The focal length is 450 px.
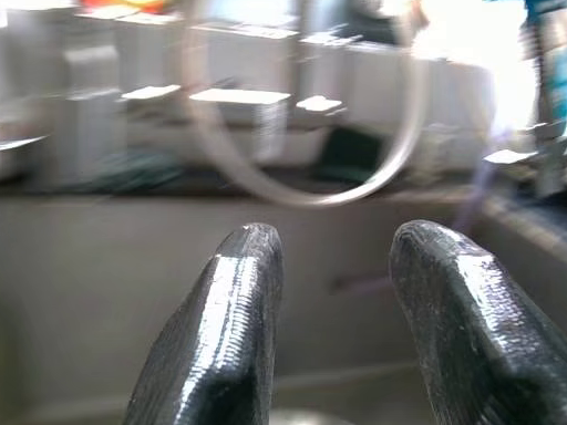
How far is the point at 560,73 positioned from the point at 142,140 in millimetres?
326

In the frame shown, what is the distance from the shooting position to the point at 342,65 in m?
0.409

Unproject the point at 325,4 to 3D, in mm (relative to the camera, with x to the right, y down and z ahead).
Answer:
(42, -211, 445)

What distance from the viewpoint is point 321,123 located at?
0.404 m

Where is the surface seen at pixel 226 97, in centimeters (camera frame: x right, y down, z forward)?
(-4.7, -9.5, 37.0)

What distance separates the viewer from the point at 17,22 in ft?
1.137

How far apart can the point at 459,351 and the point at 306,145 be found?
39.1cm

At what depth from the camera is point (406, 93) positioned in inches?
18.03

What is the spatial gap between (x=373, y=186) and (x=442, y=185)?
0.093 meters

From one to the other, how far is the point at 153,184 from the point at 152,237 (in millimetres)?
48

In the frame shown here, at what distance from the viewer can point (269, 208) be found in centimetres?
40.7

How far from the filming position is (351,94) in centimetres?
44.2

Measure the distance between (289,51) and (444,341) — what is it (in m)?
0.351

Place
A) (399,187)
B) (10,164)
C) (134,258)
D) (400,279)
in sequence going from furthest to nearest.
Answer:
(399,187), (134,258), (10,164), (400,279)

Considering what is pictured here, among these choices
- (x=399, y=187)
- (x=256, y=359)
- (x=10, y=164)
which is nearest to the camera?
(x=256, y=359)

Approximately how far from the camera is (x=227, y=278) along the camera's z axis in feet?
0.236

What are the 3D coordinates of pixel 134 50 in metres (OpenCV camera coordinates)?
(-0.120, -0.132, 0.365)

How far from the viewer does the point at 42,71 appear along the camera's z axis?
36.0 centimetres

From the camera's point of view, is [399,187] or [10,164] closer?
[10,164]

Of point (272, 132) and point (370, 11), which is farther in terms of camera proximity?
point (370, 11)

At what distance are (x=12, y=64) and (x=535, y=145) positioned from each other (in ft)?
1.302

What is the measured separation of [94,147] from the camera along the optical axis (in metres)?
0.383

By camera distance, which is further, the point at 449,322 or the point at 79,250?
the point at 79,250
